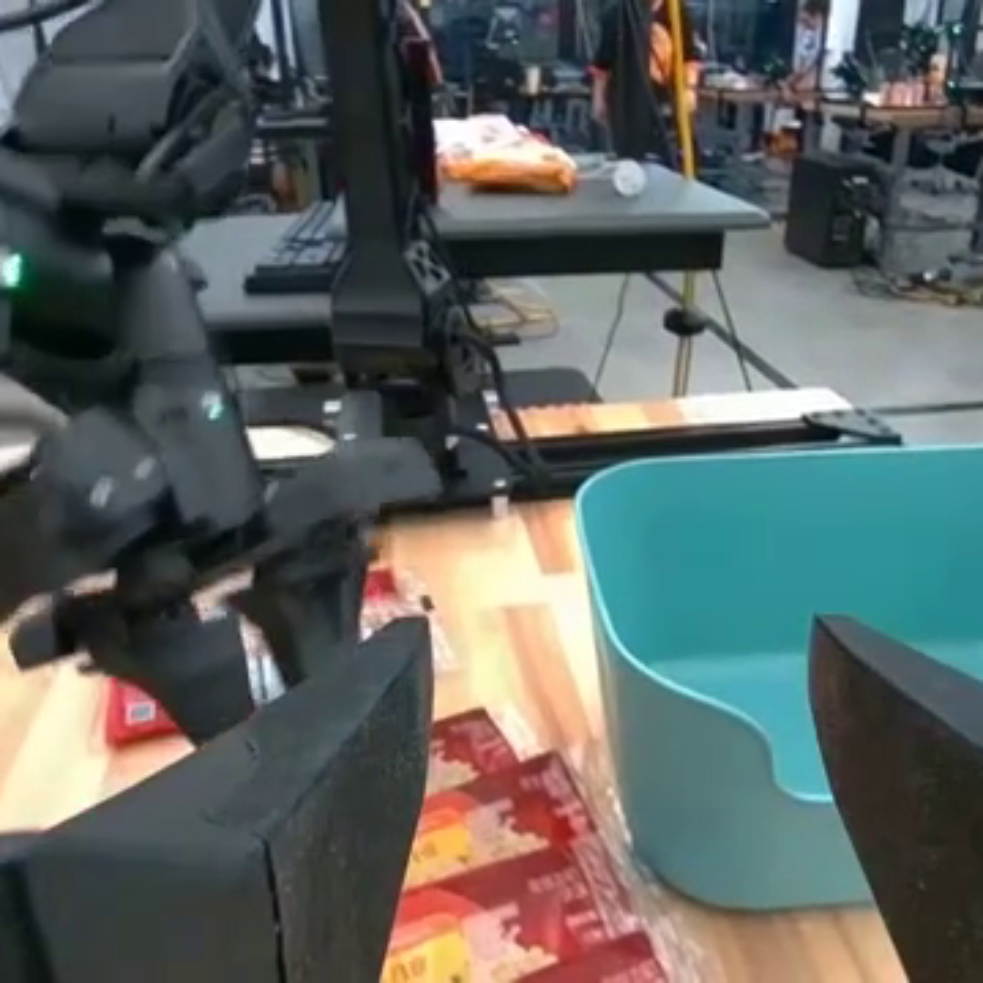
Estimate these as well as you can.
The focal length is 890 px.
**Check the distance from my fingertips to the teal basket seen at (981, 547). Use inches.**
17 in.

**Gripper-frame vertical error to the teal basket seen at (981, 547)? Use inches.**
Down 5 in.

